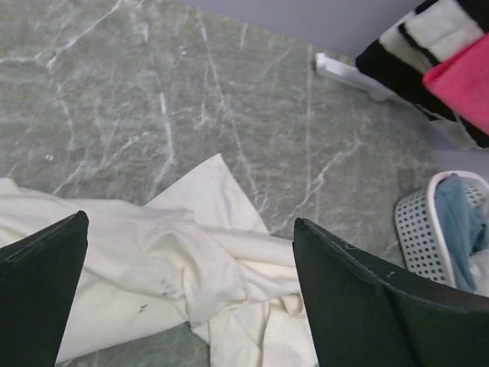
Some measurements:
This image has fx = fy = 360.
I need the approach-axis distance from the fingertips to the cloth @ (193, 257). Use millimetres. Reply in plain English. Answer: In the gripper's forward direction, the gap from the tips to the cloth @ (193, 257) measures 91 mm.
